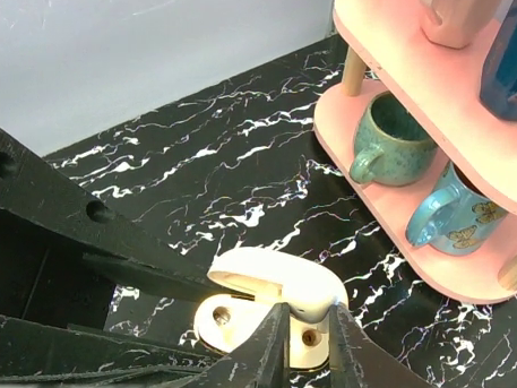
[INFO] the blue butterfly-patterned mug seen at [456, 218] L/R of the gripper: right
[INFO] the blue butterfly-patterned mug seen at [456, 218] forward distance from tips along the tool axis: 25.7 centimetres
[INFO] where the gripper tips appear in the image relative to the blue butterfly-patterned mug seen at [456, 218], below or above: below
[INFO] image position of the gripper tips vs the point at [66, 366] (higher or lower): higher
